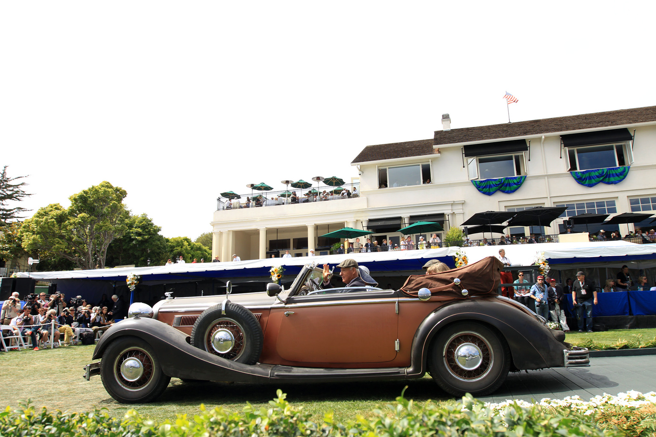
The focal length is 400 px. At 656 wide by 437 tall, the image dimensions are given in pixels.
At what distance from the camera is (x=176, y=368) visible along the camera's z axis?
466cm

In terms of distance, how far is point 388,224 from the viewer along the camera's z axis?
1094 inches

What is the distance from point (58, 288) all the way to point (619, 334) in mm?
23482

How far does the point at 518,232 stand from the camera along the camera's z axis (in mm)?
24797

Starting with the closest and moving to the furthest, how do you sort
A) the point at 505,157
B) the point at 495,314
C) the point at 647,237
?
the point at 495,314 → the point at 647,237 → the point at 505,157

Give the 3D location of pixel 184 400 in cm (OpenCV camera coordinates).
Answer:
(-174, 222, 484)

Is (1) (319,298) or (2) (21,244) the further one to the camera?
(2) (21,244)

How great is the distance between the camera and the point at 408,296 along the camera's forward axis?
481 cm

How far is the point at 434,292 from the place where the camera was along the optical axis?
4750mm

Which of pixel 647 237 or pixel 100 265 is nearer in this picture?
pixel 647 237

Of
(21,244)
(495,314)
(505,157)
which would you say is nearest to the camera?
(495,314)

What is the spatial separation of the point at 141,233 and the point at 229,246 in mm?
18921

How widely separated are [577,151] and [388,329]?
27200mm

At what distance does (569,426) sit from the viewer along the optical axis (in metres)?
1.94

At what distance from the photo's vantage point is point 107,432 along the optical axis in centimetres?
224

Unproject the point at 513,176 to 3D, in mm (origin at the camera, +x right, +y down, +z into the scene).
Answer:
(12243, -2741, 26281)

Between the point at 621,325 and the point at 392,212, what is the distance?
17.3m

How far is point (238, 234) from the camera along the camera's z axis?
34.1 m

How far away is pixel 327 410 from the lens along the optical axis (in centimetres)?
400

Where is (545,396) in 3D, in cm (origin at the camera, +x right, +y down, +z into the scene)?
(236, 193, 434)

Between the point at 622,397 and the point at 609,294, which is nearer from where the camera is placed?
the point at 622,397

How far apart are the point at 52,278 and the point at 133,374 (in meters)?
16.8

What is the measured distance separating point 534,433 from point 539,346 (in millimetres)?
2925
